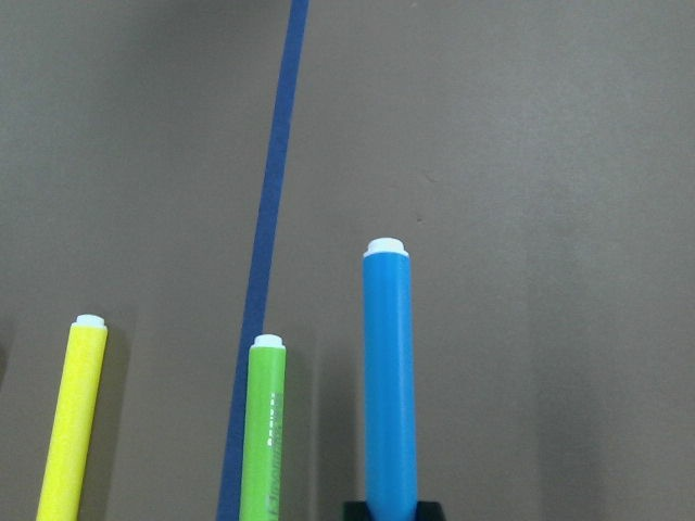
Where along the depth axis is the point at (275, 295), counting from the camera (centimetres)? Its depth is about 23.5 centimetres.
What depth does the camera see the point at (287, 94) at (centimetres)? Maybe 26.9 centimetres.
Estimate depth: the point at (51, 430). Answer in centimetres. 22.6 centimetres.
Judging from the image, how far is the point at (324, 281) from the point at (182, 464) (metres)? Roughly 0.100 metres.
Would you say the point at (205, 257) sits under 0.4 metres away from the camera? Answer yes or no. Yes
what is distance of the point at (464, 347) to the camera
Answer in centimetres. Maybe 21.8 centimetres.
